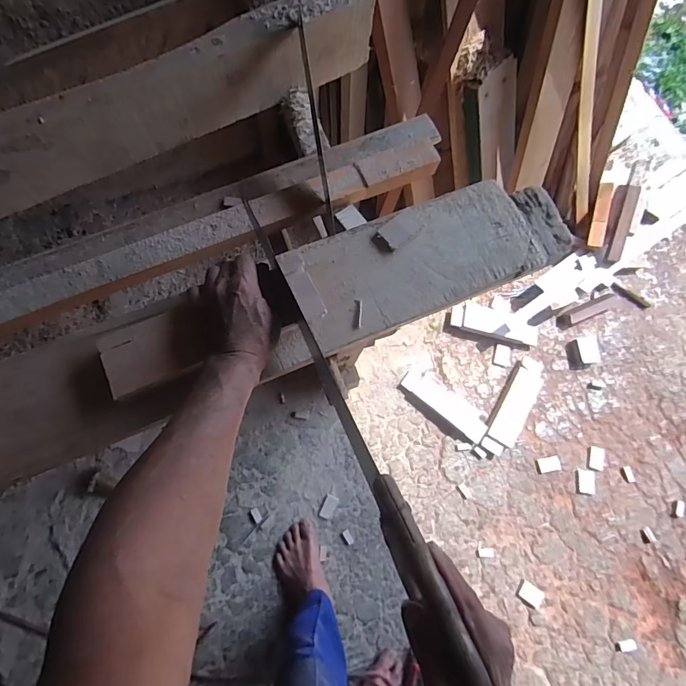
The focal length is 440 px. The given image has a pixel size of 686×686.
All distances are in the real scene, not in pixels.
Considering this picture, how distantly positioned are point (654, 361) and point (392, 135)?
3.467 ft

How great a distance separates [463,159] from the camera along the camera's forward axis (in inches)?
41.75

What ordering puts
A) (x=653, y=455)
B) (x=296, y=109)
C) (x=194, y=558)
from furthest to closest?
(x=653, y=455) > (x=296, y=109) > (x=194, y=558)

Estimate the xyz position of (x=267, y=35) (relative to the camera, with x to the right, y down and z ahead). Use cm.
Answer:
(-11.1, -44.8, 59.6)

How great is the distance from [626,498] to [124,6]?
1.58 m

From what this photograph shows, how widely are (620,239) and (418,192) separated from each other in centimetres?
59.4

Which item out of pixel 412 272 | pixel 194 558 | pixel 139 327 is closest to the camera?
pixel 194 558

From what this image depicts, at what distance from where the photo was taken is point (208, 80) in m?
0.61

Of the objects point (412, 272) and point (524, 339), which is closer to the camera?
point (412, 272)

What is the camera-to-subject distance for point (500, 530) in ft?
3.85

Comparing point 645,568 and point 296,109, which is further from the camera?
point 645,568

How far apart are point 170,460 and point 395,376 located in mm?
949

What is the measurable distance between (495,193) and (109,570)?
573 mm

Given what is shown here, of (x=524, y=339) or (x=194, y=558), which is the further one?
(x=524, y=339)

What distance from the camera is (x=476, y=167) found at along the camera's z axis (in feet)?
3.46

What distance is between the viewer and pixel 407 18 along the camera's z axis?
2.656 feet

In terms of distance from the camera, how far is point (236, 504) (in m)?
1.12

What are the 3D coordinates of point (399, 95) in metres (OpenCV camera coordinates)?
(0.117, -0.516, 0.881)

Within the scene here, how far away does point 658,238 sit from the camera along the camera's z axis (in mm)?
1355

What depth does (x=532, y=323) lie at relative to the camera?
1262 mm

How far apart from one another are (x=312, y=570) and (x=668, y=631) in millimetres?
868

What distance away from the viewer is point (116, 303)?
1.12 m

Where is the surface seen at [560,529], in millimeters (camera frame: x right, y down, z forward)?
(545, 467, 1186)
